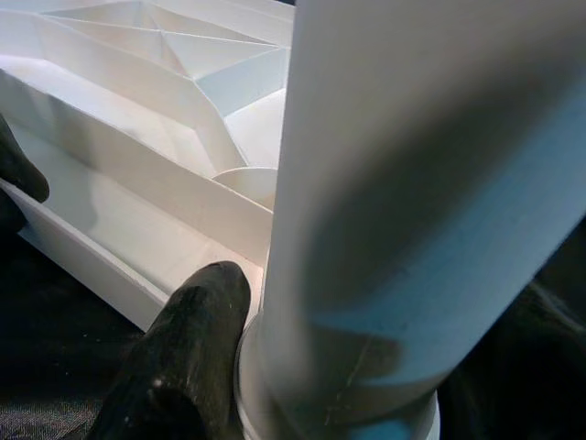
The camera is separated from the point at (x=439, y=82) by 4.1 cm.
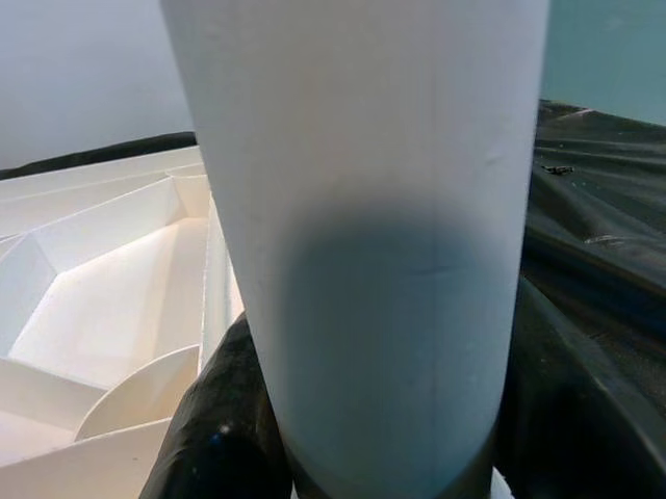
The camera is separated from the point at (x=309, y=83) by 5.1 cm.
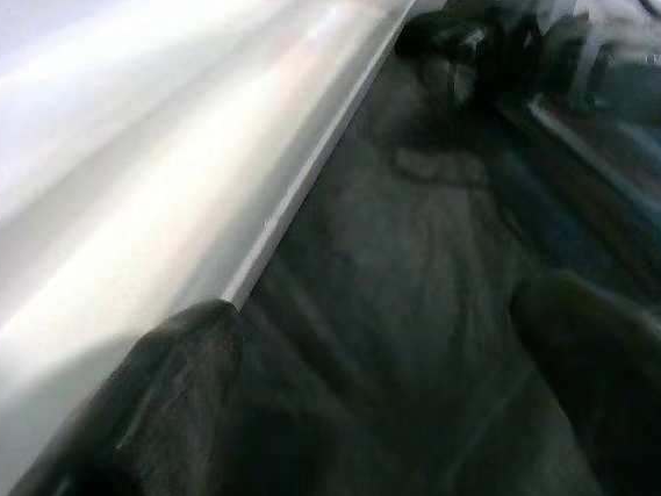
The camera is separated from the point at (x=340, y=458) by 14.8 cm.
